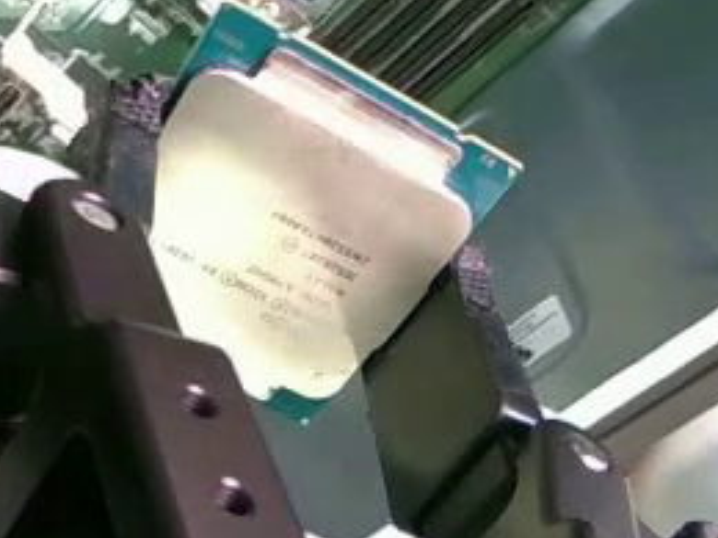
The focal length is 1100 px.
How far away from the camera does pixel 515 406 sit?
13.2 centimetres

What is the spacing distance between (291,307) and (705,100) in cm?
15.4

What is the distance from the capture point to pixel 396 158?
146mm

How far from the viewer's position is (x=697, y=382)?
21.6cm

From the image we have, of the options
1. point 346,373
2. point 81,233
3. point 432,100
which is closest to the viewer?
point 81,233

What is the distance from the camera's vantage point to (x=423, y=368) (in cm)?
14.8

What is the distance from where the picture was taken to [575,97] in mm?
311

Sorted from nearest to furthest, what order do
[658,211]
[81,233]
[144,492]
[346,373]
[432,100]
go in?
[144,492], [81,233], [346,373], [658,211], [432,100]

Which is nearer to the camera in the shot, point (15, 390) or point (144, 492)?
point (144, 492)

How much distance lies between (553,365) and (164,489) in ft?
0.59

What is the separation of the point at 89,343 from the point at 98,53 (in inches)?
9.93

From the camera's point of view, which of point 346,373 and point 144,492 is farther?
point 346,373

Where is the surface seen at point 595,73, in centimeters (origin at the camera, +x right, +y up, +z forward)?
(6.3, 5.3, 31.2)

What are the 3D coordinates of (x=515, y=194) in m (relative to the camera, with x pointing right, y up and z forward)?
(0.041, 0.020, 0.301)

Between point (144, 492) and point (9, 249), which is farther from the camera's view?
point (9, 249)

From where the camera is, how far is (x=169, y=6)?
318 mm

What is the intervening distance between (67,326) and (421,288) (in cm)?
6.9

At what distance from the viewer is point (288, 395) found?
160 mm

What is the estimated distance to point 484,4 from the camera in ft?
1.07

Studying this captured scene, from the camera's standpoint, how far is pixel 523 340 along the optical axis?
259 mm

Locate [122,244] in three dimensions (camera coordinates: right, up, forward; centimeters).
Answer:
(-2.4, 0.2, 10.7)

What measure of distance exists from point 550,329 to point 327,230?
0.12 meters

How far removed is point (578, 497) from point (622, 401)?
107 mm
